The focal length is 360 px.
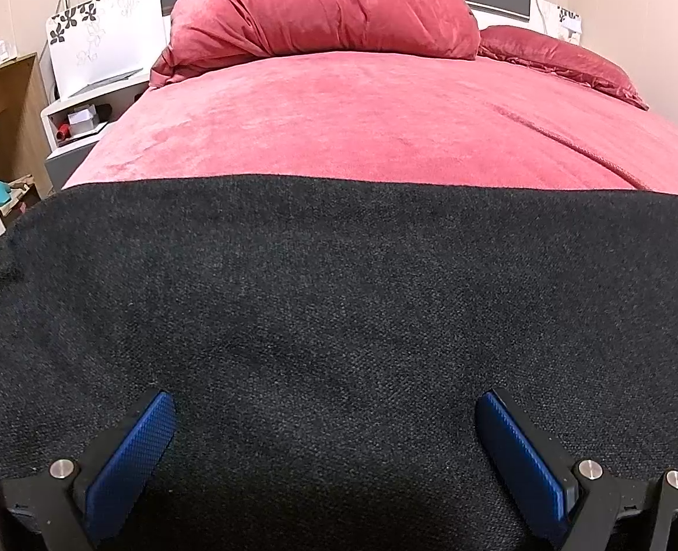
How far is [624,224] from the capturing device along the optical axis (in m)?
0.163

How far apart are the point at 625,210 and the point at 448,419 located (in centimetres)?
18.9

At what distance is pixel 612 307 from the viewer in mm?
125

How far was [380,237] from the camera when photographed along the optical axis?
0.143 meters

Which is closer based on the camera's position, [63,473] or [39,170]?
[63,473]

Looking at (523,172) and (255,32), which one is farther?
(255,32)

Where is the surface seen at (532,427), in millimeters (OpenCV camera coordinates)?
(50, 39, 77)

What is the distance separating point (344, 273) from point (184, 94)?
536 millimetres

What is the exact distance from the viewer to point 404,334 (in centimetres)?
11.3

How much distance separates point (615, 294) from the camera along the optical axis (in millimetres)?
130

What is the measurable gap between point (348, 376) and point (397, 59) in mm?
764

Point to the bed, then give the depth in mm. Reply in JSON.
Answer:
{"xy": [387, 130], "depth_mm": 294}

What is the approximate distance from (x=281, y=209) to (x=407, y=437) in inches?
4.08

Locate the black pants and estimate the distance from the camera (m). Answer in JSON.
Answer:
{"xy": [329, 322], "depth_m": 0.114}

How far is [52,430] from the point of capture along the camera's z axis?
7.8cm

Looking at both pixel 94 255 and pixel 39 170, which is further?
pixel 39 170

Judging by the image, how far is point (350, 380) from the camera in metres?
0.102

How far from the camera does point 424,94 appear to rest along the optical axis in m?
0.410

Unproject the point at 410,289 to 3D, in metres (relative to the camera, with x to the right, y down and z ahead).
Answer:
(0.025, 0.005, 0.126)
